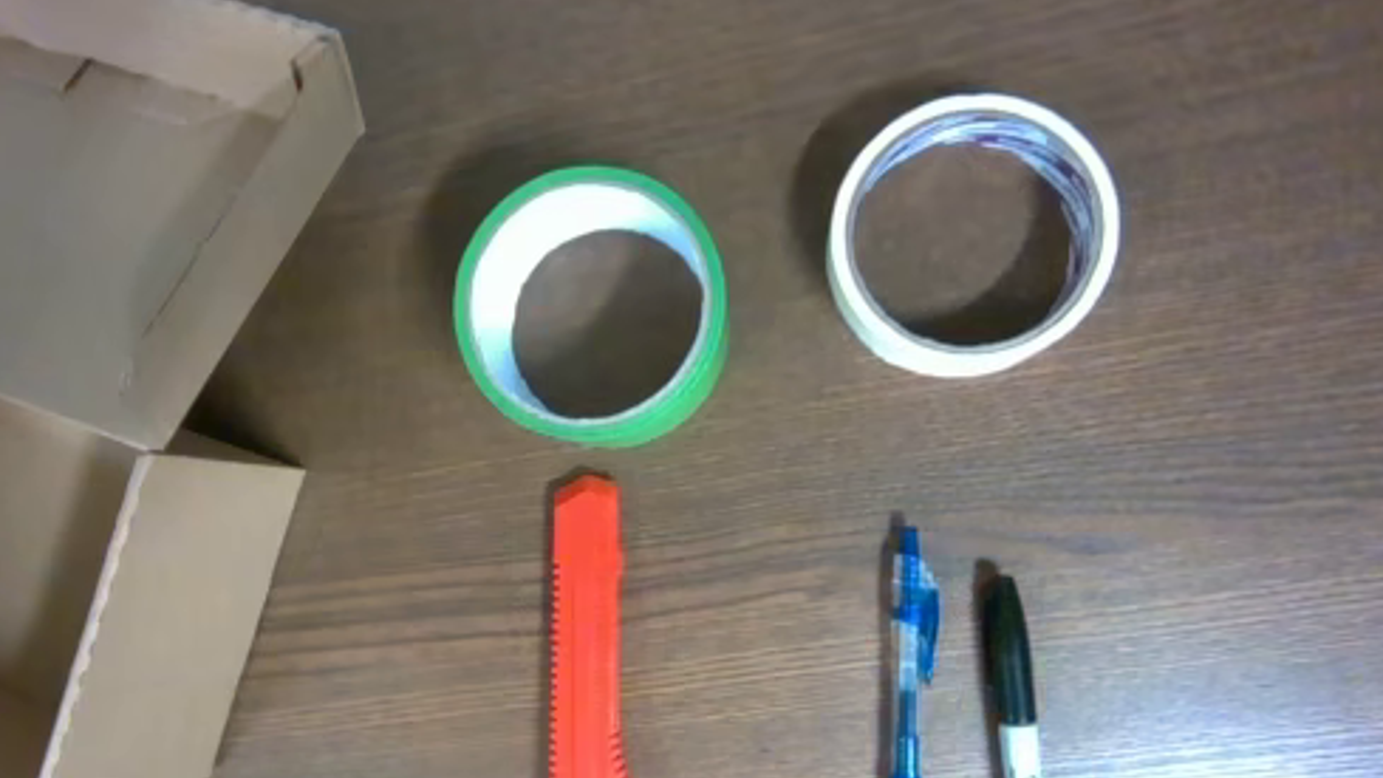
Q1. Tell me the width of the white tape roll at x=977, y=352 in the real world.
A1. The span of the white tape roll at x=977, y=352 from edge to edge is 0.092 metres.

Q2. Between the blue pen at x=906, y=753 and the white tape roll at x=977, y=352, what's the distance?
A2. The 3D distance between the blue pen at x=906, y=753 and the white tape roll at x=977, y=352 comes to 0.141 metres.

Q3. what's the real distance the black marker at x=1011, y=708 to the orange cutter at x=586, y=669
A3. The estimated distance from the orange cutter at x=586, y=669 to the black marker at x=1011, y=708 is 0.148 metres.

Q4. At what distance from the camera does the green tape roll at x=595, y=422 appear?
A4. The distance between the camera and the green tape roll at x=595, y=422 comes out to 0.297 metres.

Q5. Give me the depth of the orange cutter at x=586, y=669.
A5. Looking through the camera, the orange cutter at x=586, y=669 is about 0.339 metres away.

